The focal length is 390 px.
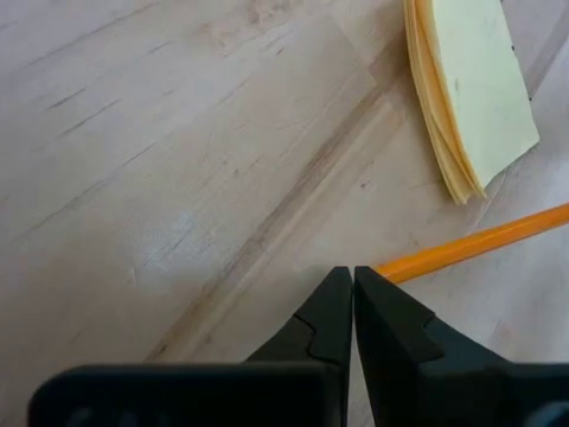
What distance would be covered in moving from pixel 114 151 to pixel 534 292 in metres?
0.166

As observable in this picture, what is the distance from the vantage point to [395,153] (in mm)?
120

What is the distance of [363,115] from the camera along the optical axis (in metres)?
0.115

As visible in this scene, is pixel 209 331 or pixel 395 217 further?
pixel 395 217

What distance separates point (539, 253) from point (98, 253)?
0.562 feet

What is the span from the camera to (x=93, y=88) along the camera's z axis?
0.266 ft

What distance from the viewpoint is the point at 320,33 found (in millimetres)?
110

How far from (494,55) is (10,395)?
0.184 meters

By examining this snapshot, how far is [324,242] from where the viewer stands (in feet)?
0.343

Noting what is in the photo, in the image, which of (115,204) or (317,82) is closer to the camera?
(115,204)

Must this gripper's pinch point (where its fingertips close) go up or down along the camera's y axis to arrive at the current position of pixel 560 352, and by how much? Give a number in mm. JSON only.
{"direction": "down", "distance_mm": 43}

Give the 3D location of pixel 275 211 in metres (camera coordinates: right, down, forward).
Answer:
(-0.002, 0.000, 0.099)

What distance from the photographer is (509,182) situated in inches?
6.02

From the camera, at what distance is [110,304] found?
0.079 meters

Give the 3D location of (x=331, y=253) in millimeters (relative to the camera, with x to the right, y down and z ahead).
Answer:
(13, 11, 105)

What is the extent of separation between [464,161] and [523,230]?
34mm

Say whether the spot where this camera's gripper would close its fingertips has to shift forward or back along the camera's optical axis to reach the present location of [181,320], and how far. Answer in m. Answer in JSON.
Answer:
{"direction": "back", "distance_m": 0.023}

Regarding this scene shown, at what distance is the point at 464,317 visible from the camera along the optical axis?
0.129 m

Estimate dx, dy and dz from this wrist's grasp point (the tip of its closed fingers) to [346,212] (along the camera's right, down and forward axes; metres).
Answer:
(-0.001, -0.020, 0.001)

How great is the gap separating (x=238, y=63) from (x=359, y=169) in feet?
0.145

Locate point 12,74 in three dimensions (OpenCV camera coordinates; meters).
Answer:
(-0.050, -0.026, 0.075)

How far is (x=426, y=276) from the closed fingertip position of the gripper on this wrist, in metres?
0.031

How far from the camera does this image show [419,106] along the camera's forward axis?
0.129m

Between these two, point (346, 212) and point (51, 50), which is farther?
point (346, 212)

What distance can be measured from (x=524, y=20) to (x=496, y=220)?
0.319ft
